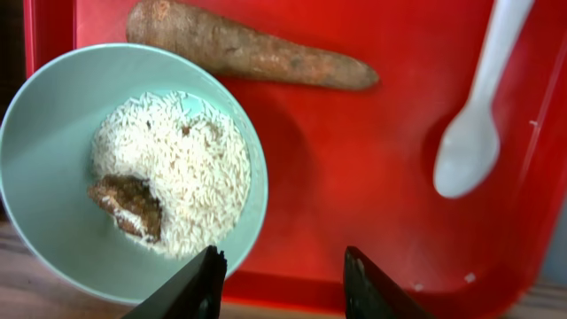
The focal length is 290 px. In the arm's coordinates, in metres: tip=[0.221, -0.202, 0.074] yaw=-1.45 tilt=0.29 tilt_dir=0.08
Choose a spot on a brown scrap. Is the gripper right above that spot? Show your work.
Brown scrap: at (128, 205)
Spot straight below the gripper: (280, 192)
Gap right in the image ≈ -0.081 m
Gap up in the image ≈ 0.000 m
Image right, in the arm's axes = (cos(yaw), sin(yaw)) = (cos(-1.45), sin(-1.45)) = (0.121, -0.993)
Image up, in the arm's axes = (-sin(yaw), cos(yaw)) = (0.993, 0.121)
Move = gap right × image right + gap up × image up = -0.081 × (0.121, -0.993) + 0.000 × (0.993, 0.121) = (-0.010, 0.080) m
Goal = tip + move = (0.221, -0.202) + (-0.010, 0.080) = (0.211, -0.122) m
Length of the move = √((-0.010)² + 0.080²) = 0.081 m
Lined up (within 0.02 m)? 0.081 ≥ 0.02, so no
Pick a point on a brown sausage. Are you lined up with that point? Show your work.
Brown sausage: at (248, 50)
Spot straight below the gripper: (280, 192)
Gap right in the image ≈ -0.017 m
Gap up in the image ≈ 0.079 m
Image right, in the arm's axes = (cos(yaw), sin(yaw)) = (cos(-1.45), sin(-1.45)) = (0.121, -0.993)
Image up, in the arm's axes = (-sin(yaw), cos(yaw)) = (0.993, 0.121)
Move = gap right × image right + gap up × image up = -0.017 × (0.121, -0.993) + 0.079 × (0.993, 0.121) = (0.076, 0.026) m
Goal = tip + move = (0.221, -0.202) + (0.076, 0.026) = (0.297, -0.176) m
Length of the move = √(0.076² + 0.026²) = 0.080 m
Lined up (within 0.02 m)? 0.080 ≥ 0.02, so no
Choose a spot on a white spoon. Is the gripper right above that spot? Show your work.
White spoon: at (475, 133)
Spot straight below the gripper: (280, 192)
Gap right in the image ≈ 0.114 m
Gap up in the image ≈ 0.037 m
Image right, in the arm's axes = (cos(yaw), sin(yaw)) = (cos(-1.45), sin(-1.45)) = (0.121, -0.993)
Image up, in the arm's axes = (-sin(yaw), cos(yaw)) = (0.993, 0.121)
Move = gap right × image right + gap up × image up = 0.114 × (0.121, -0.993) + 0.037 × (0.993, 0.121) = (0.051, -0.109) m
Goal = tip + move = (0.221, -0.202) + (0.051, -0.109) = (0.272, -0.311) m
Length of the move = √(0.051² + (-0.109)²) = 0.120 m
Lined up (within 0.02 m)? 0.120 ≥ 0.02, so no
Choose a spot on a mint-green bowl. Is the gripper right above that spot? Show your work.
Mint-green bowl: at (53, 177)
Spot straight below the gripper: (280, 192)
Gap right in the image ≈ -0.121 m
Gap up in the image ≈ 0.014 m
Image right, in the arm's axes = (cos(yaw), sin(yaw)) = (cos(-1.45), sin(-1.45)) = (0.121, -0.993)
Image up, in the arm's axes = (-sin(yaw), cos(yaw)) = (0.993, 0.121)
Move = gap right × image right + gap up × image up = -0.121 × (0.121, -0.993) + 0.014 × (0.993, 0.121) = (-0.001, 0.122) m
Goal = tip + move = (0.221, -0.202) + (-0.001, 0.122) = (0.220, -0.080) m
Length of the move = √((-0.001)² + 0.122²) = 0.122 m
Lined up (within 0.02 m)? 0.122 ≥ 0.02, so no
